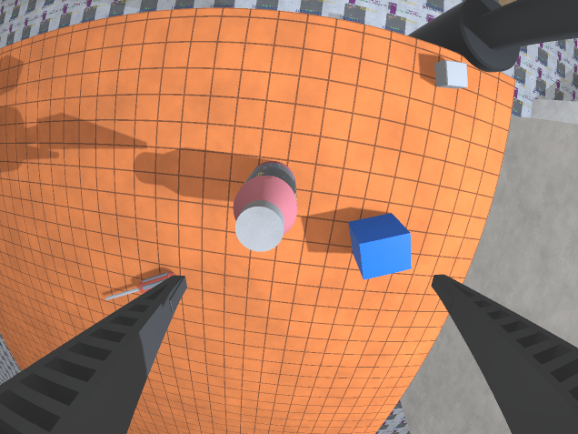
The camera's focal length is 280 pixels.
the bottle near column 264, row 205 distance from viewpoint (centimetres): 17.2
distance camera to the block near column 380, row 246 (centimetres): 24.9
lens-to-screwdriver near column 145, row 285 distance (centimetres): 31.3
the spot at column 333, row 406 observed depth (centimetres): 41.9
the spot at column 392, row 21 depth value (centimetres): 97.3
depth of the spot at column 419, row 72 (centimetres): 24.5
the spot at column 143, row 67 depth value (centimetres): 24.5
